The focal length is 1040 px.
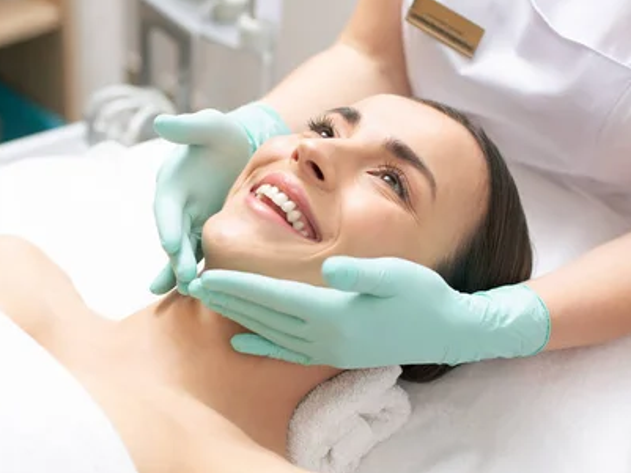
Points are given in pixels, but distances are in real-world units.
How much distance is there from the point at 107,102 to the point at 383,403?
2.82 ft

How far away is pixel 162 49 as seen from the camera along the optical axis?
2.42 m

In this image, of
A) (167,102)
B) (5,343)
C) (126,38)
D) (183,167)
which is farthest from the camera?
(126,38)

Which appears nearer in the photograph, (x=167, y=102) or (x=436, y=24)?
(x=436, y=24)

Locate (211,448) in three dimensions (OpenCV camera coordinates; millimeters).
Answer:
(-100, 205, 1000)

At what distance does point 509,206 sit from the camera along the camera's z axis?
1174mm

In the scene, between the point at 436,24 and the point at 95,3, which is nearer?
the point at 436,24

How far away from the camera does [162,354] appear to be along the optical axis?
1095 millimetres

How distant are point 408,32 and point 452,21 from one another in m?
0.08

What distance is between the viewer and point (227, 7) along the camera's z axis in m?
1.92

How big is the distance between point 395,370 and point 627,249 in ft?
0.96

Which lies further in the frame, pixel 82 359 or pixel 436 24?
pixel 436 24

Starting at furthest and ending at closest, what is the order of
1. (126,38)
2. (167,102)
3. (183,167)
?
(126,38)
(167,102)
(183,167)

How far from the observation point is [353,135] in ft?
3.70

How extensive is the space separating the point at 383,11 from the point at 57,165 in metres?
0.51

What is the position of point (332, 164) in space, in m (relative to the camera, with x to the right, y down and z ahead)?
(0.02, -0.07, 1.07)

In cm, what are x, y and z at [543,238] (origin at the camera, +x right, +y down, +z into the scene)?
(29, 0, 131)

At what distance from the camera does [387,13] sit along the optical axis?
56.0 inches

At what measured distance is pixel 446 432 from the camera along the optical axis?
1.18 meters

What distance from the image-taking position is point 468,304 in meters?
1.05

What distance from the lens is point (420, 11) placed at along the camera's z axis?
1.33 m

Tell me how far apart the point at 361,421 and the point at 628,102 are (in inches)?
19.0

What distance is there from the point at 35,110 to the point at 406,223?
159 cm
